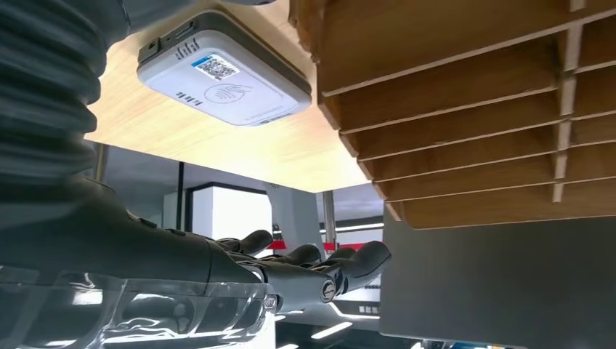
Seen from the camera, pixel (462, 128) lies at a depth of 15.7 centimeters.
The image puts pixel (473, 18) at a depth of 11.8 centimeters.
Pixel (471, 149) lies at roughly 17.3 centimeters from the camera.
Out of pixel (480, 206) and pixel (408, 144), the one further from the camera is pixel (480, 206).
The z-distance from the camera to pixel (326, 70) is 14.6 centimeters.
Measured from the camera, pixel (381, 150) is 17.6 centimeters away.
